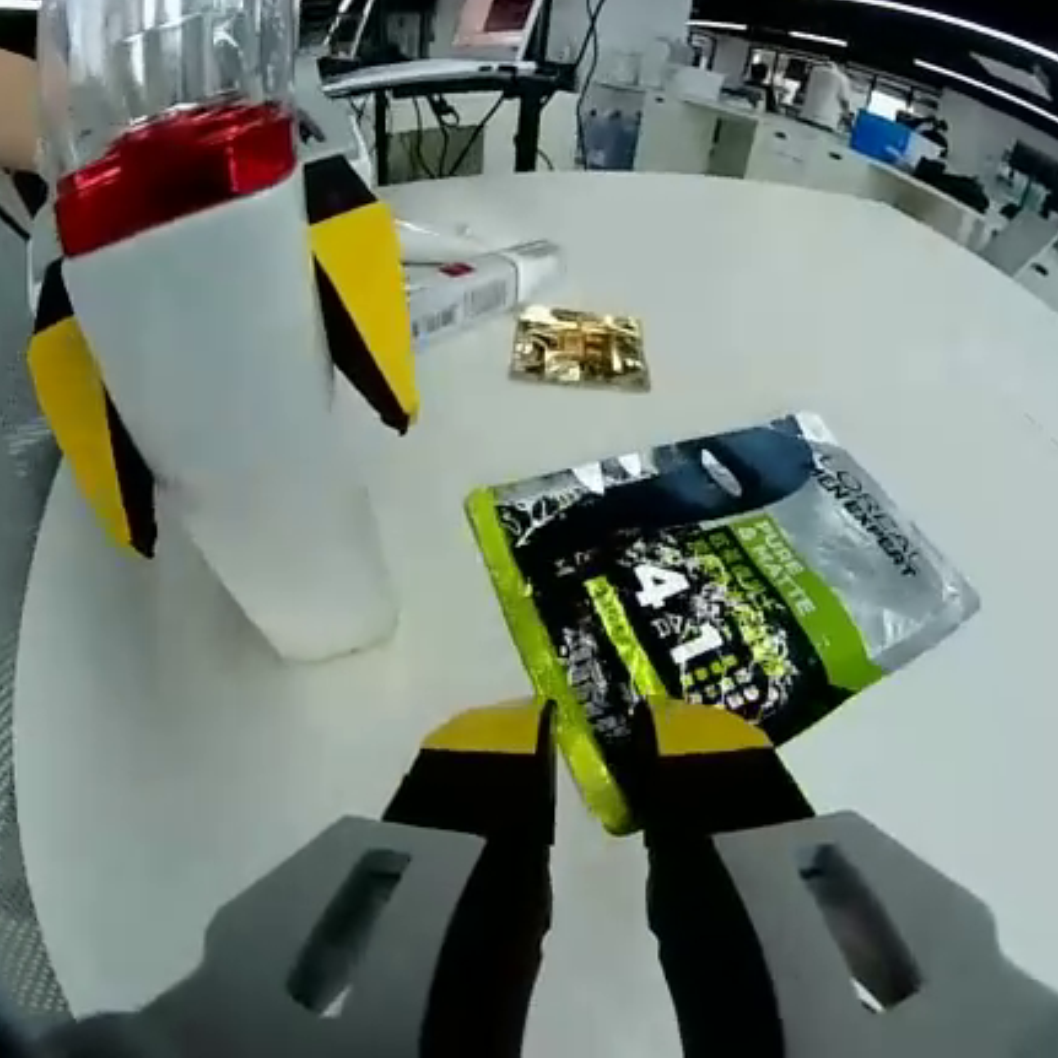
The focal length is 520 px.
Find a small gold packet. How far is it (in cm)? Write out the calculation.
Pixel: (575, 347)
Endpoints: (516, 340), (643, 356)
Size in the image = sqrt((643 - 516)**2 + (356 - 340)**2) = 128 px
Physical size ~ 6.3 cm
Depth = focal length * physical size / size in the image = 520 * 6.3 / 128 = 25.6 cm
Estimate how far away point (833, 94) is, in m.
3.221
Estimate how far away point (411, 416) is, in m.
0.093
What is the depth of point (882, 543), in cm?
17.6
